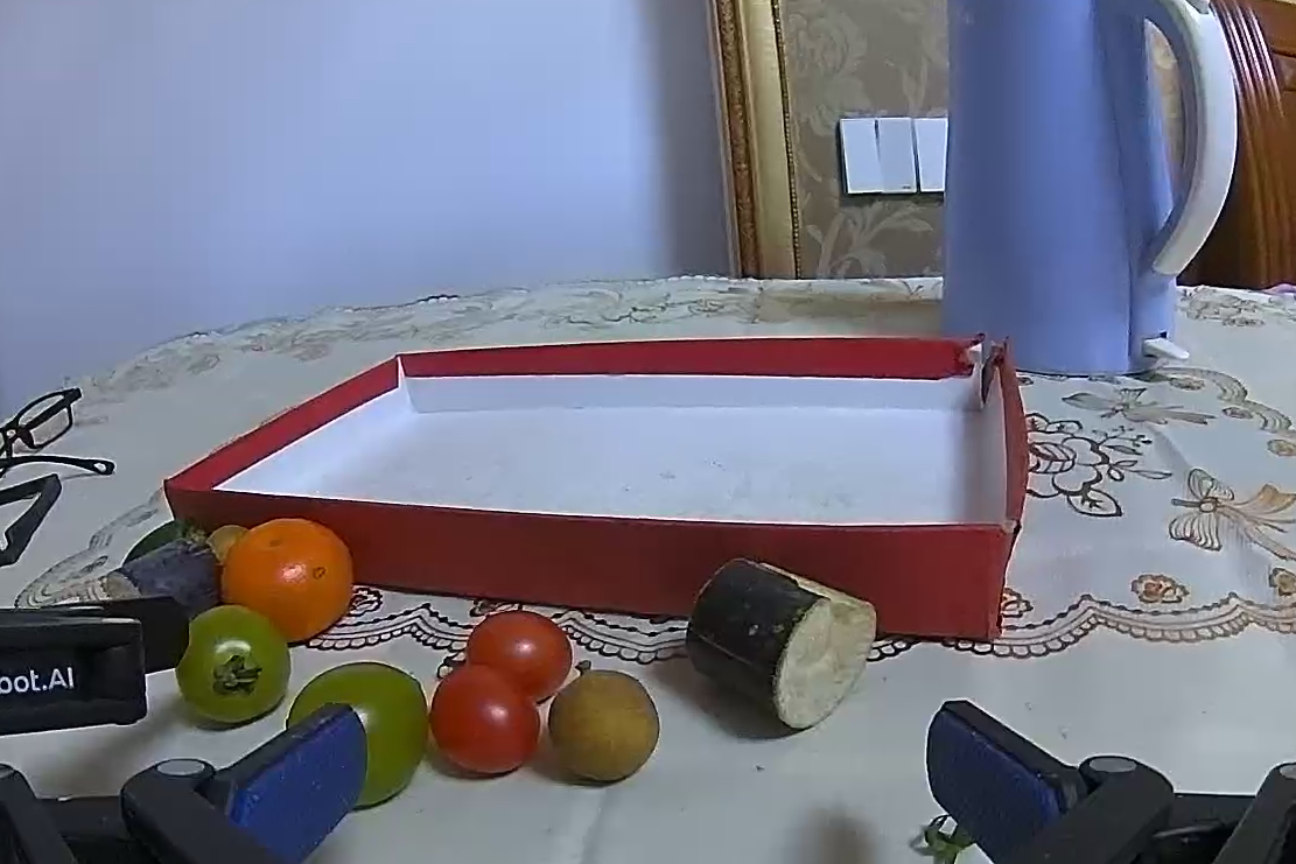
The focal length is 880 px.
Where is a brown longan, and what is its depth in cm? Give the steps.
Pixel: (603, 726)
Edge pixels: (564, 766), (643, 687)
Span in the image = sqrt((643 - 564)**2 + (766 - 687)**2) = 112 px
Real span ~ 2.6 cm
Distance from the camera = focal length * real span / span in the image = 880 * 2.6 / 112 = 20.4 cm
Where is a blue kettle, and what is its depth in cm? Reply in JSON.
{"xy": [1067, 170], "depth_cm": 40.3}
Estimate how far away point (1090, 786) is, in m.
0.09
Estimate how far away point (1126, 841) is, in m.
0.07
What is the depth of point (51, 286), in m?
1.09
